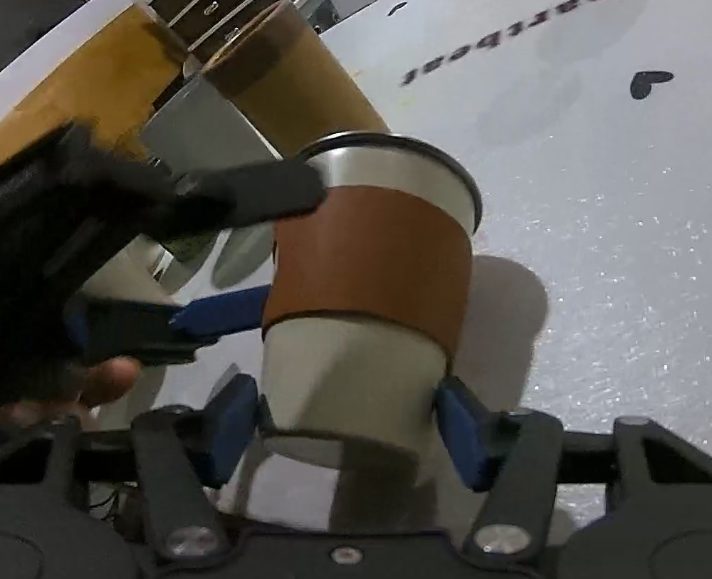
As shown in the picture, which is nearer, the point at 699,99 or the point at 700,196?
the point at 700,196

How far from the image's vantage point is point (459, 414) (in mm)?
114

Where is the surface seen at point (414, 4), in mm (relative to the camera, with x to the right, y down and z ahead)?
(71, -337, 564)

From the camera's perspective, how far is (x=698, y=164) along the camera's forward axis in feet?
0.574

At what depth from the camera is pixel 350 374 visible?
0.133 m

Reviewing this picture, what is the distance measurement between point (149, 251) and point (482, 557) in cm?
52.3

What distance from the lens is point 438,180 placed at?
0.169 metres

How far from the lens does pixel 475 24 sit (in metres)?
0.410

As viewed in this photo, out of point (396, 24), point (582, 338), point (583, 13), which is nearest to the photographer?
point (582, 338)

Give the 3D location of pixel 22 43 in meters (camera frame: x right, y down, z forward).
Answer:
(-0.987, -0.710, 1.217)

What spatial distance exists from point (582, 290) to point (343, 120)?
19.9 cm

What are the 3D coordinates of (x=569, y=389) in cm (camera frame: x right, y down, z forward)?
(6.9, 3.3, 16.1)

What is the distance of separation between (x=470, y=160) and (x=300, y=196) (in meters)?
0.178

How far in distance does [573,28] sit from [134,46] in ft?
5.031

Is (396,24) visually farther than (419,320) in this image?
Yes

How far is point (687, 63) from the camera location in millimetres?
210

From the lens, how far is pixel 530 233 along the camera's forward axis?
0.711 feet

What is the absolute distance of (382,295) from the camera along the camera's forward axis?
134 mm

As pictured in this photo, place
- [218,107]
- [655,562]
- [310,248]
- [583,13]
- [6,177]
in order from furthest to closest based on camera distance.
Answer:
[218,107] → [583,13] → [310,248] → [6,177] → [655,562]

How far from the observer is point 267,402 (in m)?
0.135

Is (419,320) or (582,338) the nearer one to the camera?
(419,320)

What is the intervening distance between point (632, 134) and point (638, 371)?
0.120 metres

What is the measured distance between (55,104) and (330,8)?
808 millimetres
